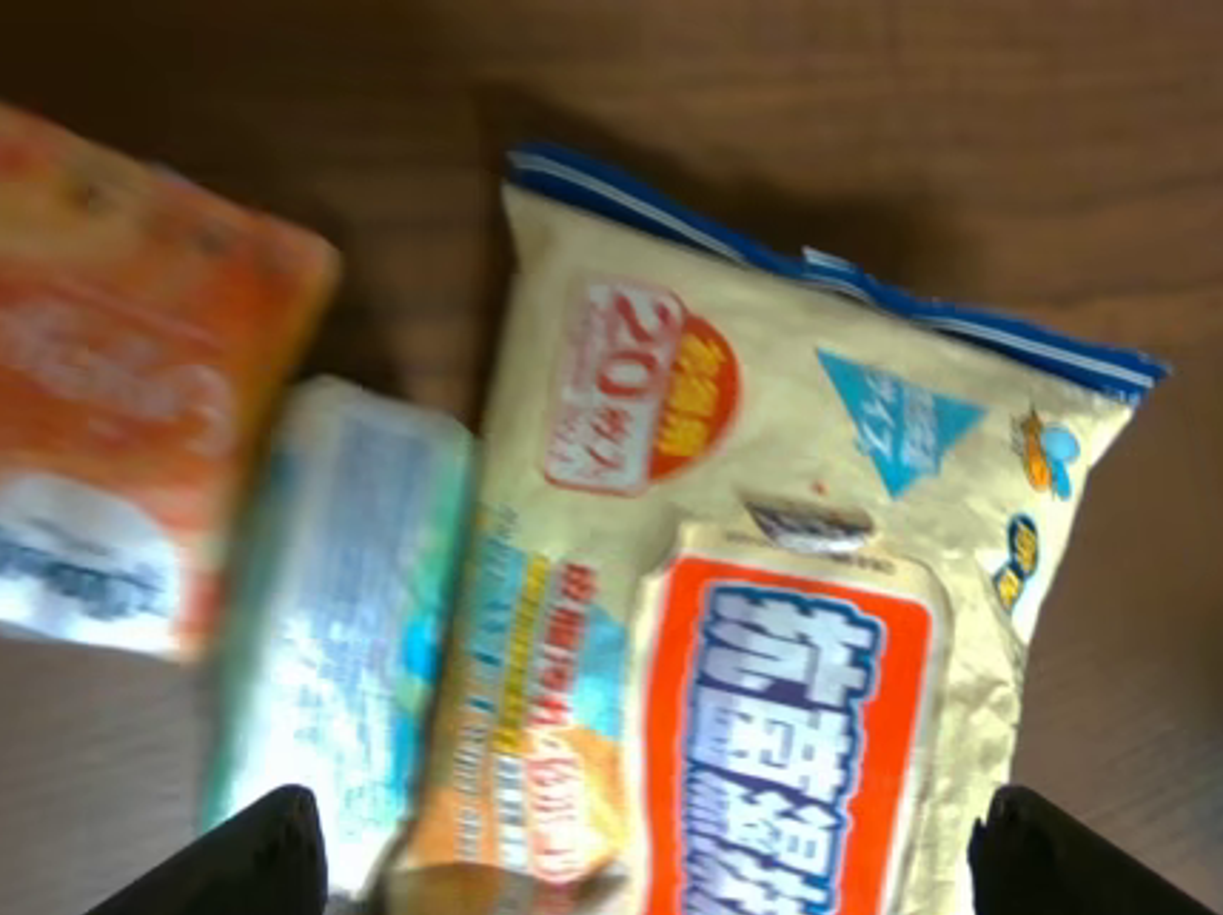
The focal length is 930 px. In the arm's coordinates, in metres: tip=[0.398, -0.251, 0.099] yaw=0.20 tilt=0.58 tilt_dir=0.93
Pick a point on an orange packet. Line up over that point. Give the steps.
Orange packet: pixel (118, 300)
Spot straight below the gripper: (446, 669)
Offset right in the picture ≈ -0.050 m
Offset up in the picture ≈ 0.061 m
Picture right, in the arm's axes = (cos(yaw), sin(yaw)) = (cos(0.20), sin(0.20)) = (0.980, 0.199)
Picture up, in the arm's axes = (-sin(yaw), cos(yaw)) = (-0.199, 0.980)
Move = offset right × picture right + offset up × picture up = -0.050 × (0.980, 0.199) + 0.061 × (-0.199, 0.980) = (-0.061, 0.050) m
Target = tip + move = (0.398, -0.251) + (-0.061, 0.050) = (0.337, -0.201) m
Length of the move = √((-0.061)² + 0.050²) = 0.079 m
Lined up before moving (within 0.02 m)? 0.079 ≥ 0.02, so no
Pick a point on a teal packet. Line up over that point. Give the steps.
Teal packet: pixel (340, 600)
Spot straight below the gripper: (446, 669)
Offset right in the picture ≈ -0.019 m
Offset up in the picture ≈ 0.014 m
Picture right, in the arm's axes = (cos(yaw), sin(yaw)) = (cos(0.20), sin(0.20)) = (0.980, 0.199)
Picture up, in the arm's axes = (-sin(yaw), cos(yaw)) = (-0.199, 0.980)
Move = offset right × picture right + offset up × picture up = -0.019 × (0.980, 0.199) + 0.014 × (-0.199, 0.980) = (-0.021, 0.010) m
Target = tip + move = (0.398, -0.251) + (-0.021, 0.010) = (0.377, -0.241) m
Length of the move = √((-0.021)² + 0.010²) = 0.023 m
Lined up before moving (within 0.02 m)? 0.023 ≥ 0.02, so no
